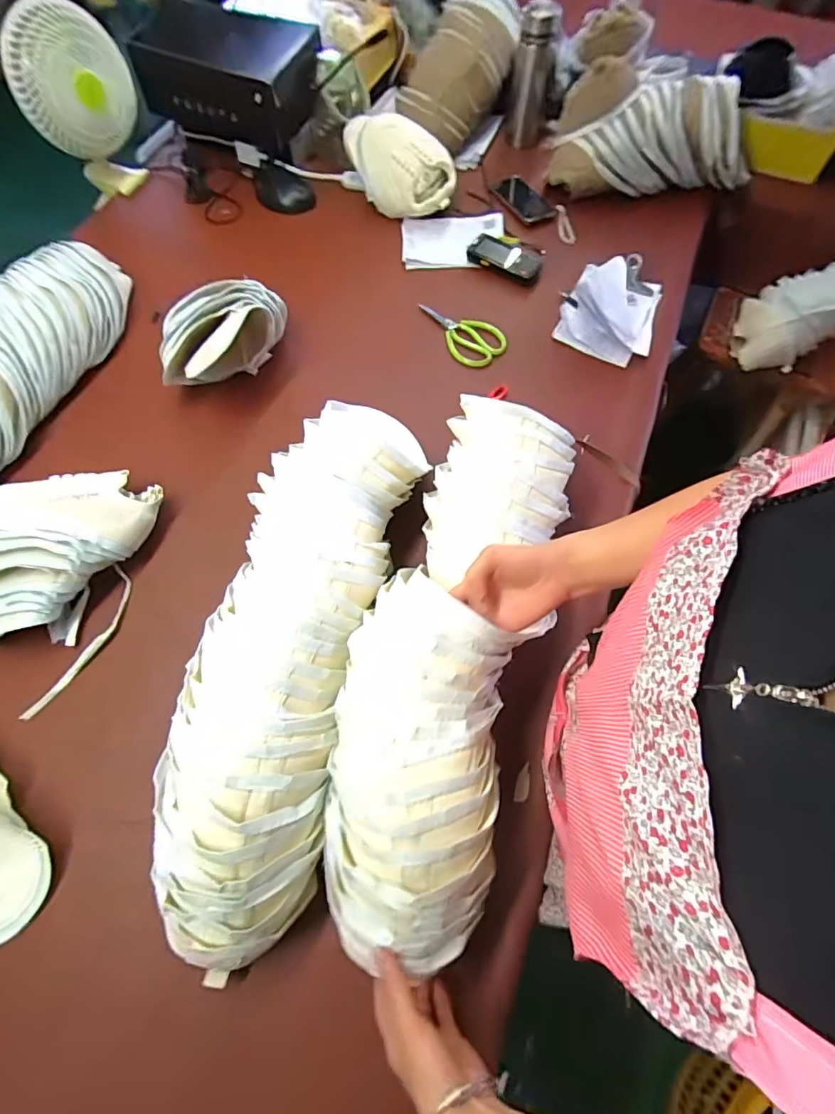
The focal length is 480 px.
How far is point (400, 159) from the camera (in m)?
0.926
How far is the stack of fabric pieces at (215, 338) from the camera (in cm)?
78.6
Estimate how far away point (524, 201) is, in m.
1.057
